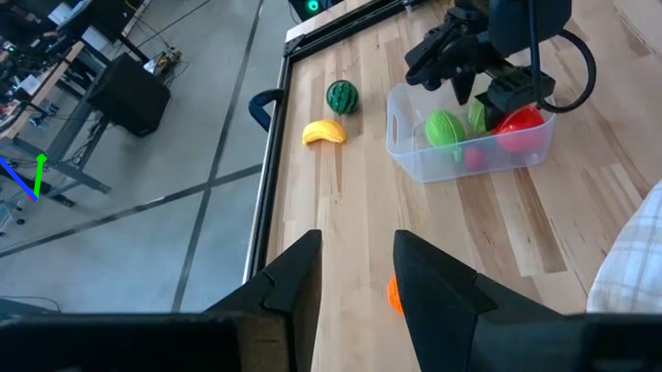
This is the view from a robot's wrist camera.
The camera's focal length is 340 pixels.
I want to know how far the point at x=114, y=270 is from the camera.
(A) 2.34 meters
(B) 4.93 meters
(A) 2.34 meters
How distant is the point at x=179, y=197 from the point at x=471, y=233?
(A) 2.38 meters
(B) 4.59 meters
(A) 2.38 meters
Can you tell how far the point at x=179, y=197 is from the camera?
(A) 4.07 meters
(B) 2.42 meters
(B) 2.42 meters
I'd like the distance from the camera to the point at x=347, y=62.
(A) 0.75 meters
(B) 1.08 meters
(A) 0.75 meters
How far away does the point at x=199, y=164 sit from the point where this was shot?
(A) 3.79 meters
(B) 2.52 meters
(B) 2.52 meters
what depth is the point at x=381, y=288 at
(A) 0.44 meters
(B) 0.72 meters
(A) 0.44 meters
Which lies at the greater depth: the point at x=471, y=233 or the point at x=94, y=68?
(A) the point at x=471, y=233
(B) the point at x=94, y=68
(B) the point at x=94, y=68
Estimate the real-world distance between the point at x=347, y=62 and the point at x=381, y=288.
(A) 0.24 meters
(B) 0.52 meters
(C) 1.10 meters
(B) 0.52 meters
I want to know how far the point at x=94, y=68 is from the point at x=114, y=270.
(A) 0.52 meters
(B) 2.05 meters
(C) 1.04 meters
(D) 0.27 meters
(B) 2.05 meters
